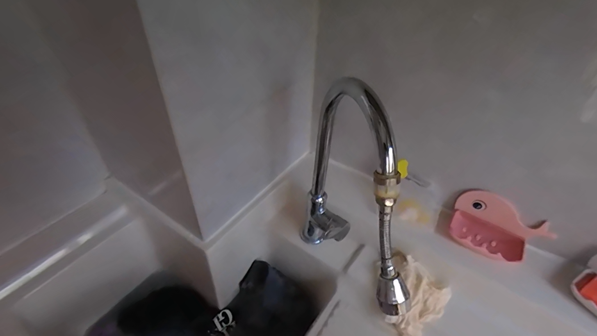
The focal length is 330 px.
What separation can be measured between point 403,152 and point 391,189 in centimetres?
28.9

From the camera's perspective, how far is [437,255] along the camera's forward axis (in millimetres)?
601

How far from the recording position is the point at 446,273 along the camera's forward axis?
1.920 ft

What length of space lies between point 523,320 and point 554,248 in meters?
0.16

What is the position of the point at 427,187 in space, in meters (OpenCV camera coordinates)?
(0.252, 0.038, 0.634)

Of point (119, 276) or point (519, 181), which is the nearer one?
point (519, 181)

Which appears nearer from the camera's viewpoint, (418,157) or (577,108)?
(577,108)

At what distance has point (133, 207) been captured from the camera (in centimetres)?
73.0

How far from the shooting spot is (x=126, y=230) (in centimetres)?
69.4

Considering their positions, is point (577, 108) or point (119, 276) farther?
point (119, 276)

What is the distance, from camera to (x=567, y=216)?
1.768ft

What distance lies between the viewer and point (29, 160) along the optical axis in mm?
635

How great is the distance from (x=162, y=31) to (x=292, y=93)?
28.4 centimetres

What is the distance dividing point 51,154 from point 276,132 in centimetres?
46.8

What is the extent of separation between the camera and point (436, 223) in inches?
24.51

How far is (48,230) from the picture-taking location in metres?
0.67

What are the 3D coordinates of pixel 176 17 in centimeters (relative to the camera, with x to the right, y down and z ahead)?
(-14.2, -17.6, 37.9)

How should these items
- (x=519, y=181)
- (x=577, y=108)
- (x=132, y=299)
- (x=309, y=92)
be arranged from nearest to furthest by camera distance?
(x=577, y=108)
(x=519, y=181)
(x=309, y=92)
(x=132, y=299)

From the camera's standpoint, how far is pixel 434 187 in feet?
2.07

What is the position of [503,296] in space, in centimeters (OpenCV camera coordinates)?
(33.4, 20.8, 52.9)

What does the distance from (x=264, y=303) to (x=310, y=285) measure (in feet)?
0.32

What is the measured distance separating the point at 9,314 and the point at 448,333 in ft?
2.45

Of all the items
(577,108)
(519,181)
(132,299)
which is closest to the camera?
(577,108)
